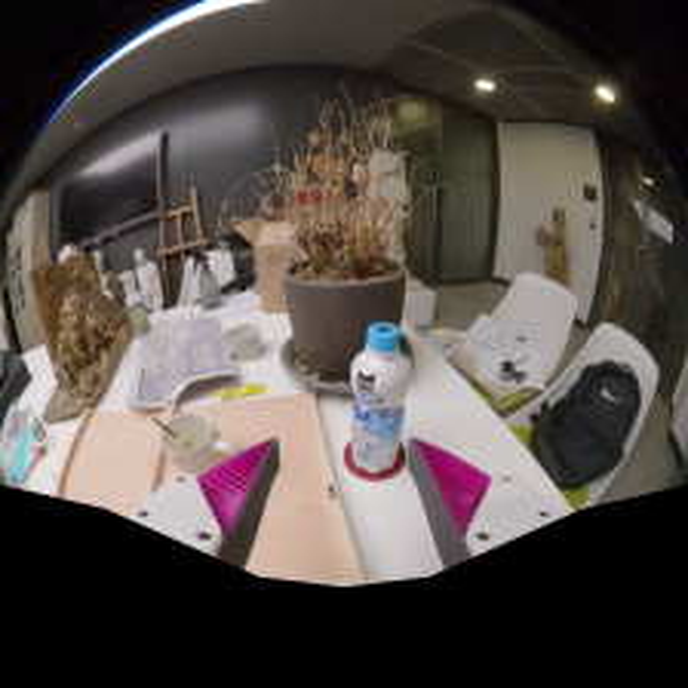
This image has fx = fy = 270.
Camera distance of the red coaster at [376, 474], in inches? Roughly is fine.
13 in or so.
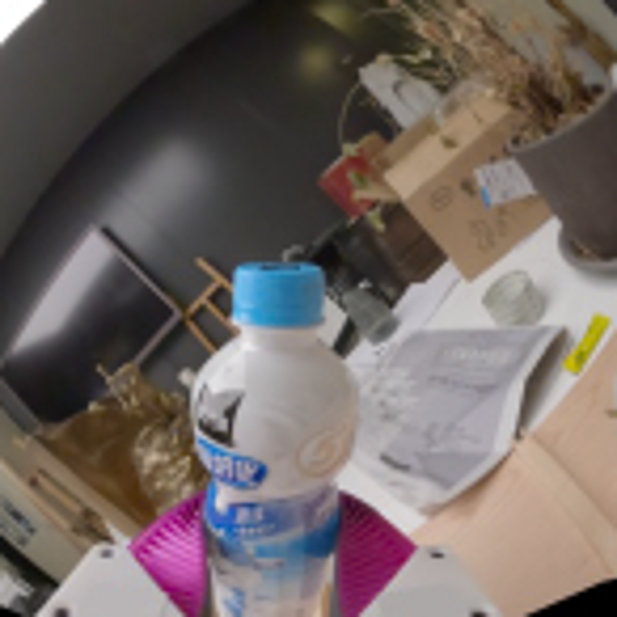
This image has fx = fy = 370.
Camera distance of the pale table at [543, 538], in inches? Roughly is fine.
8 in or so.
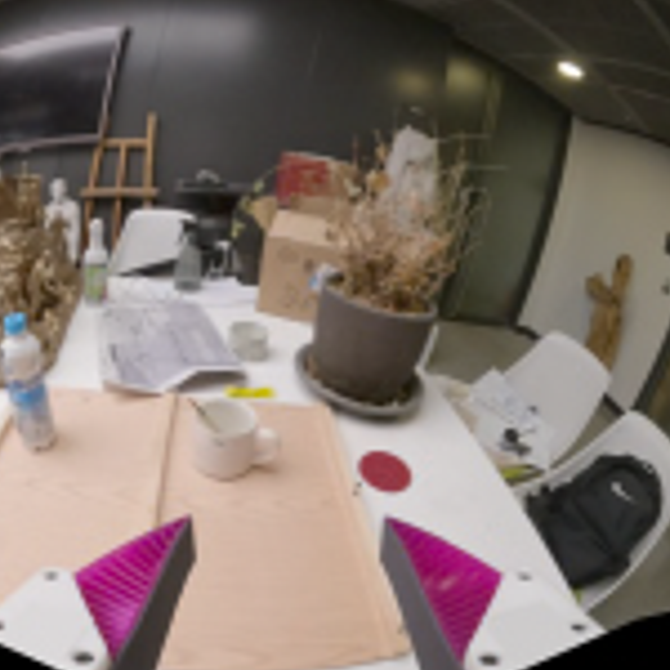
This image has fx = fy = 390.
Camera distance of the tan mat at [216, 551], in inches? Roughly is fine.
15 in or so.
